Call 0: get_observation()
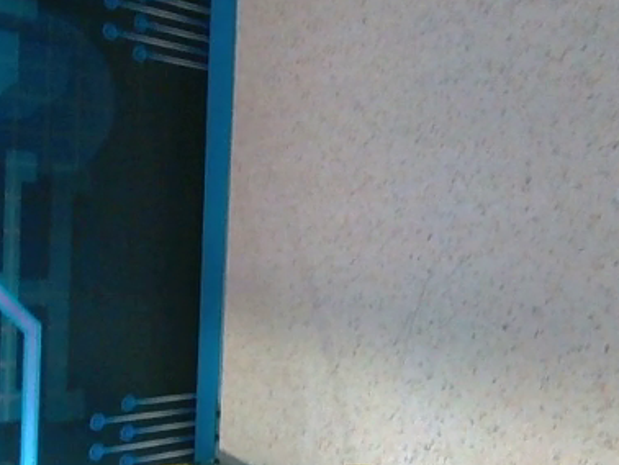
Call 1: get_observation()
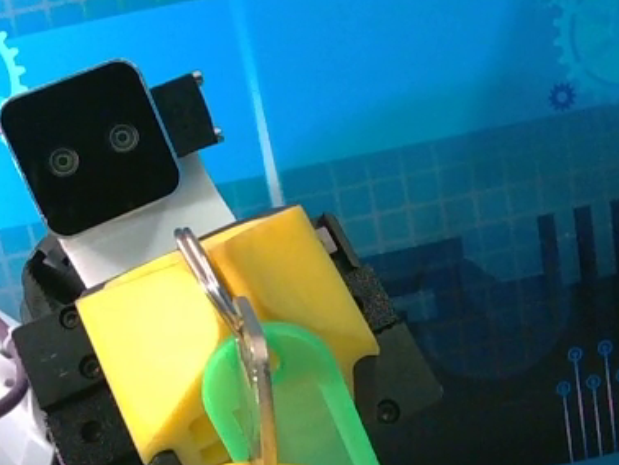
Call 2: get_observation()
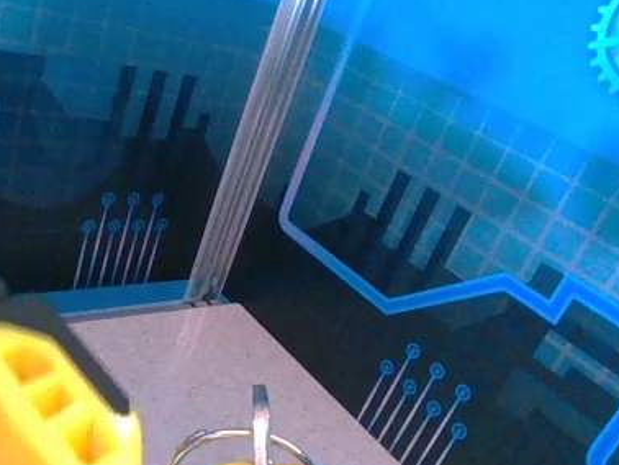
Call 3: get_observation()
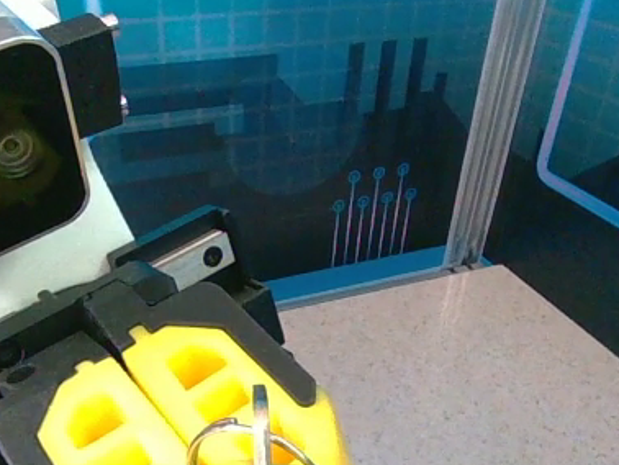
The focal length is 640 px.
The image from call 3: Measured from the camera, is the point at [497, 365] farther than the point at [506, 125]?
No.
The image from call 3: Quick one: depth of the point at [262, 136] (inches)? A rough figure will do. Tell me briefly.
Depth: 30 inches.
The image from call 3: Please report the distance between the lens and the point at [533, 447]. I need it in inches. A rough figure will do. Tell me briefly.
The camera is 25 inches from the point at [533, 447].
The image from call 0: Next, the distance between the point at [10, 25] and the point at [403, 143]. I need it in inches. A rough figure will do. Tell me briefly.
Roughly 18 inches in a straight line.
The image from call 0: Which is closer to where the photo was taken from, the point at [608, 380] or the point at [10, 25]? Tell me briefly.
The point at [608, 380] is closest.
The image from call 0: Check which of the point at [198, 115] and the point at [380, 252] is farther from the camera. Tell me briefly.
The point at [198, 115] is the farther one.
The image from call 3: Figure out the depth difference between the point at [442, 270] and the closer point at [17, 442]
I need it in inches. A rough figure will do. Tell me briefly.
The point at [442, 270] sits 33 inches further back.
